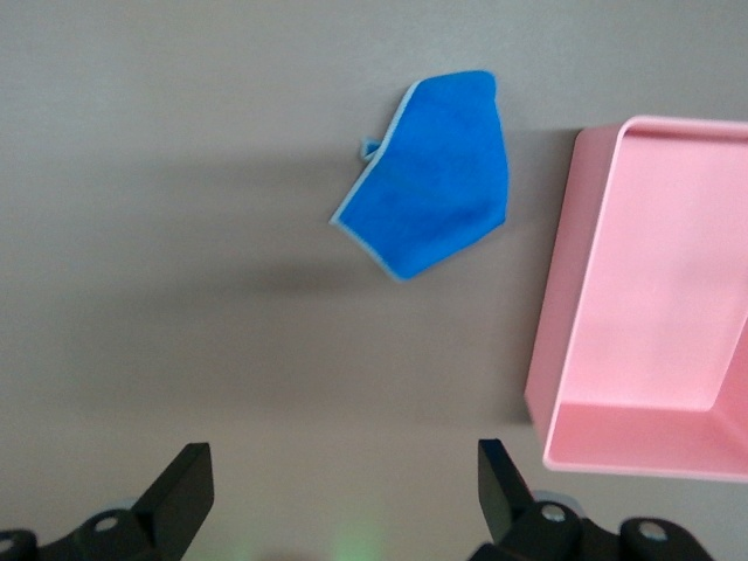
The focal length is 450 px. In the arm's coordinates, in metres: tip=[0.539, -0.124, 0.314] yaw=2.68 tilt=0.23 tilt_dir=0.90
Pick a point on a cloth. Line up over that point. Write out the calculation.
Cloth: pixel (437, 193)
Where the gripper would land: (377, 237)
Gap right in the image: about 0.058 m
Gap up in the image: about 0.047 m
Image right, in the arm's axes = (cos(yaw), sin(yaw)) = (cos(2.68), sin(2.68)) = (-0.895, 0.445)
Image up, in the arm's axes = (-sin(yaw), cos(yaw)) = (-0.445, -0.895)
Move = gap right * image right + gap up * image up = 0.058 * (-0.895, 0.445) + 0.047 * (-0.445, -0.895) = (-0.073, -0.016) m
Target = tip + move = (0.539, -0.124) + (-0.073, -0.016) = (0.466, -0.140) m
Length of the move = sqrt((-0.073)^2 + (-0.016)^2) = 0.075 m
Already lined up (within 0.02 m)? 0.075 >= 0.02, so no
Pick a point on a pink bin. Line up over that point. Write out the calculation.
Pink bin: pixel (561, 352)
Where the gripper would land: (377, 237)
Gap right in the image: about 0.170 m
Gap up in the image: about -0.088 m
Image right, in the arm's axes = (cos(yaw), sin(yaw)) = (cos(2.68), sin(2.68)) = (-0.895, 0.445)
Image up, in the arm's axes = (-sin(yaw), cos(yaw)) = (-0.445, -0.895)
Move = gap right * image right + gap up * image up = 0.170 * (-0.895, 0.445) + (-0.088) * (-0.445, -0.895) = (-0.113, 0.154) m
Target = tip + move = (0.539, -0.124) + (-0.113, 0.154) = (0.426, 0.030) m
Length of the move = sqrt((-0.113)^2 + 0.154^2) = 0.191 m
Already lined up (within 0.02 m)? 0.191 >= 0.02, so no
